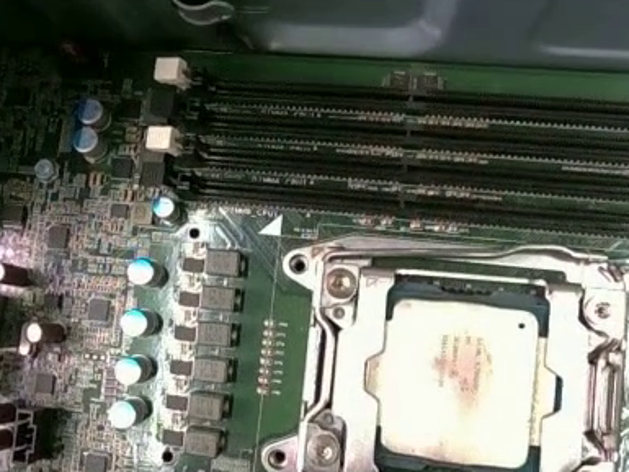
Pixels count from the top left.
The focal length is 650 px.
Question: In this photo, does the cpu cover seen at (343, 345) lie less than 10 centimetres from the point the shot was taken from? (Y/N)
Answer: N

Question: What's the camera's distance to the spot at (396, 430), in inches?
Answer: ~6.8 inches

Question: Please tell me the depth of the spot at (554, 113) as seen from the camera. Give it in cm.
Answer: ~18.8 centimetres

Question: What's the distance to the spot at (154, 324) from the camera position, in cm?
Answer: ~18.6 centimetres

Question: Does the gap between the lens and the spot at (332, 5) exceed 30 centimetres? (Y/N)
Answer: N

